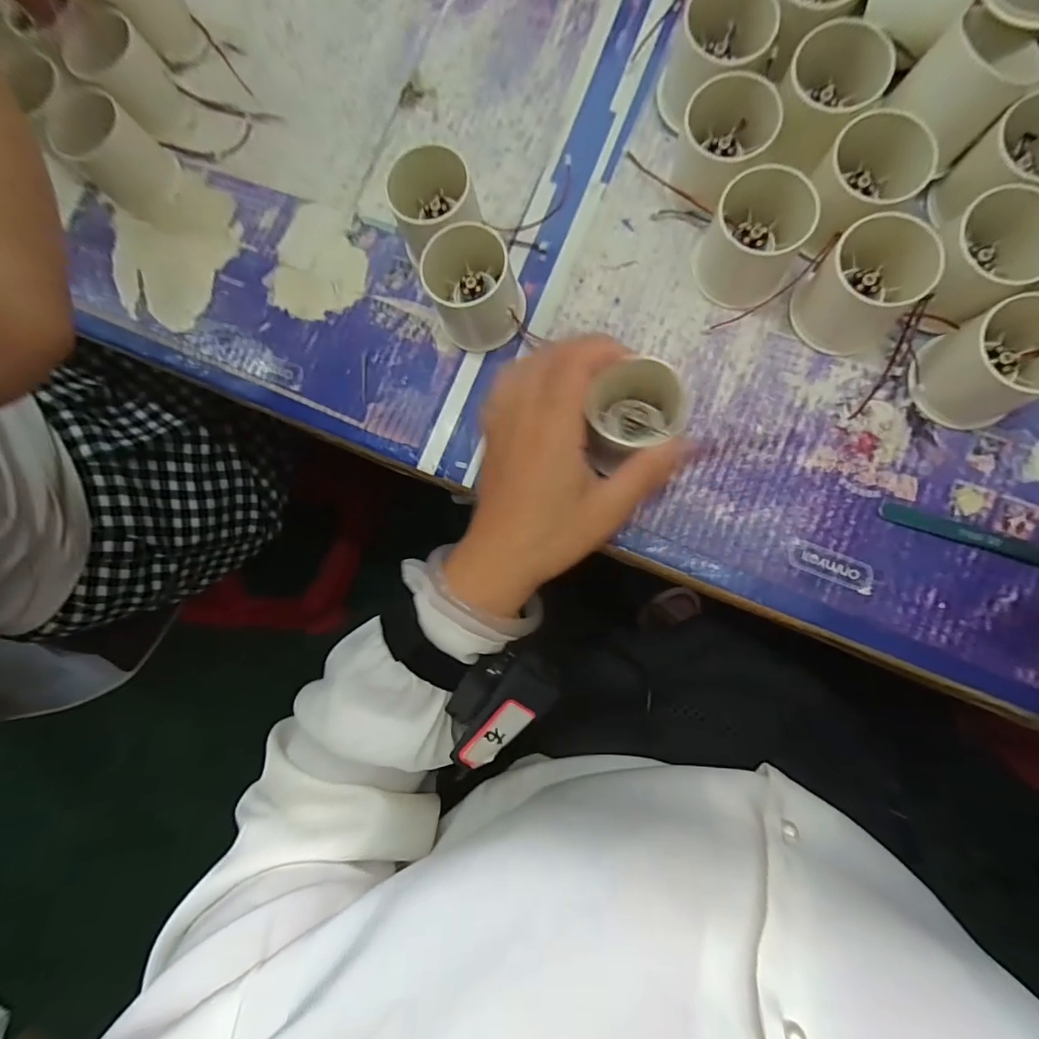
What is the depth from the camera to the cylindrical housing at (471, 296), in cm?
30.6
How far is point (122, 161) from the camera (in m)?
0.32
